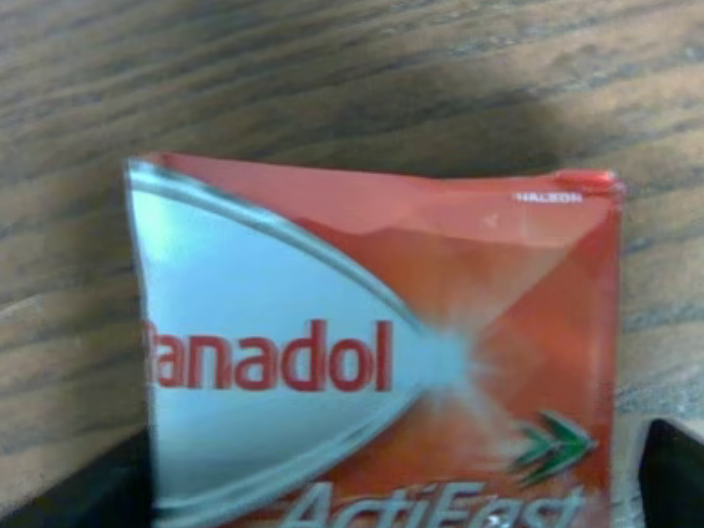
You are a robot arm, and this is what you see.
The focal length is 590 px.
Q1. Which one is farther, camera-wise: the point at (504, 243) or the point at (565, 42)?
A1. point at (565, 42)

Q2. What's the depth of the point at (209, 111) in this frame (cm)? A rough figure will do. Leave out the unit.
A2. 11

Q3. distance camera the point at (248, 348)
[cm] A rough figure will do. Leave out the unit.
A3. 8

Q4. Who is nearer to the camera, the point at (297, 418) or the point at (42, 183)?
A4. point at (297, 418)

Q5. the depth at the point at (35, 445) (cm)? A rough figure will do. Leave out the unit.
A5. 12

